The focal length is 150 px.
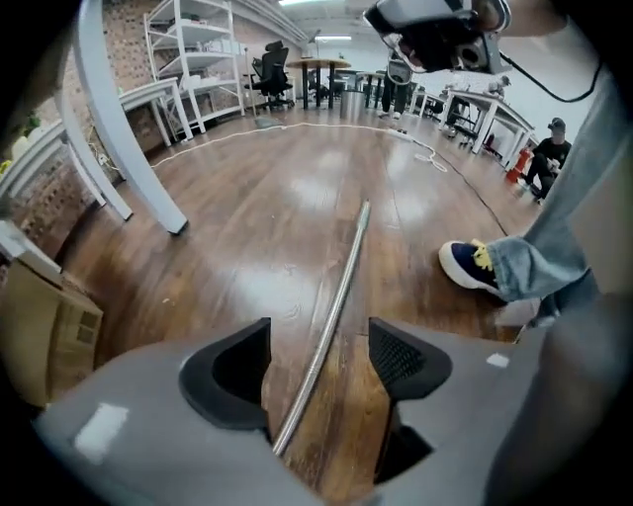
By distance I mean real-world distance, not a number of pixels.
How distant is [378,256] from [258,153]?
1.999 ft

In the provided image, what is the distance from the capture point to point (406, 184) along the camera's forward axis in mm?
402

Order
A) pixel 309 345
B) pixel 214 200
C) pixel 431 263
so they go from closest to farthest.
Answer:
pixel 309 345
pixel 431 263
pixel 214 200

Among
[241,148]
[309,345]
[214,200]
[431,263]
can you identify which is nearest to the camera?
[309,345]

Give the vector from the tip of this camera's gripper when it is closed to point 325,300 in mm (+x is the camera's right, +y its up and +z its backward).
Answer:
(4, -19, -105)

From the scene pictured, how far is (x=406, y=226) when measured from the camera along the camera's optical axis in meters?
0.302

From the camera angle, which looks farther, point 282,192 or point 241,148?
point 241,148

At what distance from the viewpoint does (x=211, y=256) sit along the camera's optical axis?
0.832ft

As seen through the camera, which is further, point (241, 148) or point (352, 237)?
point (241, 148)

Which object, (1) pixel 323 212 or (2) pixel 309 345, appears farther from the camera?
(1) pixel 323 212

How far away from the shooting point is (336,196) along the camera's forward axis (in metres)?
0.354

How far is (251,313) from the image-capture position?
20.1cm

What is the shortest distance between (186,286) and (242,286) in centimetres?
11.6

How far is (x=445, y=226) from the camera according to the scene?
1.006ft

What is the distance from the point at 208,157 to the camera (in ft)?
1.846

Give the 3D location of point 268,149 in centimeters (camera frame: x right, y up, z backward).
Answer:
(-21.0, 43.9, -54.7)

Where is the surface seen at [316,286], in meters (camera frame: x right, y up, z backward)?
(-0.001, -0.053, -0.228)

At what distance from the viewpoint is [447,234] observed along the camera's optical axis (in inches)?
11.53

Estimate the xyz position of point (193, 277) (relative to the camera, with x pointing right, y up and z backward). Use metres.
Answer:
(-0.230, -0.046, -0.227)

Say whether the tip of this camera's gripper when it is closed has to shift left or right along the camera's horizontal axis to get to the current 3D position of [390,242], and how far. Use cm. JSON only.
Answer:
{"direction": "right", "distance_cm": 13.5}

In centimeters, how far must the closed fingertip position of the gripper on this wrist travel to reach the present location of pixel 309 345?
10.2

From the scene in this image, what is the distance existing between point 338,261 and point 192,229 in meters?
0.346

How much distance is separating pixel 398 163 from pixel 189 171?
34.52 inches

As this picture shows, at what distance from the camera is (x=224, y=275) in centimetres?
23.3

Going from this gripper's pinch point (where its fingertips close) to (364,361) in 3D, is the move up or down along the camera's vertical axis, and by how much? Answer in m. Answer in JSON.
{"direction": "down", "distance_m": 0.093}

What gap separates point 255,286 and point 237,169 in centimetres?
45.3

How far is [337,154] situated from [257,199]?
0.359 metres
